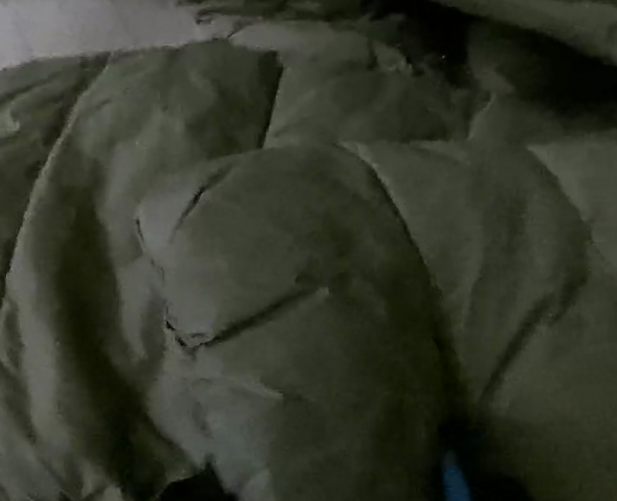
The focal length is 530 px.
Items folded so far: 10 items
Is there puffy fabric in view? Yes, puffy fabric fills most of the view.
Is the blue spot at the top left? No, the blue spot is at the bottom, right of centre.
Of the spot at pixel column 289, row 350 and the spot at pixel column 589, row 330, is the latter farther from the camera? Yep.
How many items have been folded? 10 items have been folded so far.
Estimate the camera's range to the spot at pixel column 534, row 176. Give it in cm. 16.5
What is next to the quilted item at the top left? A pale grey surface
